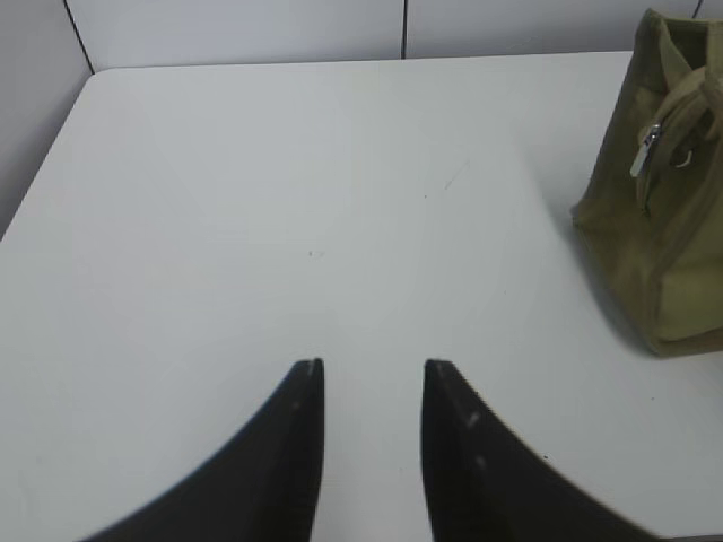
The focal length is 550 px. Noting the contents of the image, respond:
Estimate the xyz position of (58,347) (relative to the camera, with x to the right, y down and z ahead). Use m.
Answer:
(-0.231, 0.072, 0.426)

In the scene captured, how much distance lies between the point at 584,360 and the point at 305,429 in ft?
1.16

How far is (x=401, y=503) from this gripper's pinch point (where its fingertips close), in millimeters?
253

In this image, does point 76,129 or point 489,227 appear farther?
point 76,129

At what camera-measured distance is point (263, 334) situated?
0.43m

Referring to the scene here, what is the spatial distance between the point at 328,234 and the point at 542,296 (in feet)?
0.62

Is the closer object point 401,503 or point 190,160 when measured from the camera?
point 401,503

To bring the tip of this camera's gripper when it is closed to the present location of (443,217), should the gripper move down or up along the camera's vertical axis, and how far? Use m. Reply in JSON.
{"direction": "up", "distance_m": 0.064}

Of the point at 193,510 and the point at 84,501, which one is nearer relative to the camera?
the point at 193,510

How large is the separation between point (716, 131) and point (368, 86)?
41.2cm

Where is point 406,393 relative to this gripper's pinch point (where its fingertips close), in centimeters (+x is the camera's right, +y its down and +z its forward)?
(2.9, 6.7, 26.9)

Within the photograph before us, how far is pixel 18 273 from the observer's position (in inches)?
18.85

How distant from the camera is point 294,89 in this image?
66.9 cm

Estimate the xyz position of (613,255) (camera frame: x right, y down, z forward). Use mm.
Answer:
(194, 3, 431)

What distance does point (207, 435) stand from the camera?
37.5cm

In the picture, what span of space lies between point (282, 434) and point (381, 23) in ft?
2.31

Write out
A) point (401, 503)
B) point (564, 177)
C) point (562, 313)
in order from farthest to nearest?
1. point (564, 177)
2. point (562, 313)
3. point (401, 503)

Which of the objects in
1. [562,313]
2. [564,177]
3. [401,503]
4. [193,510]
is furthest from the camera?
[564,177]

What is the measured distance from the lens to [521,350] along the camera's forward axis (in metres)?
0.41

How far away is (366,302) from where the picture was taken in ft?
1.46

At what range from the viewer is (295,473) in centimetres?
8.3

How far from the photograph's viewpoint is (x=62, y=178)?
1.863 ft

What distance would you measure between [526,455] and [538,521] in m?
0.02

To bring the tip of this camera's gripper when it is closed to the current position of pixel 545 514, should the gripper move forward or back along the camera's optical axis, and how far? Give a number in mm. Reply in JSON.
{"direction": "back", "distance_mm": 54}

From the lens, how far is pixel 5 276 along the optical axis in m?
0.48

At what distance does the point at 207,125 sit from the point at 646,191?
44.9 cm

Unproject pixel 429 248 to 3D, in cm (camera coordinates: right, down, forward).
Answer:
(5.9, -0.3, 48.1)
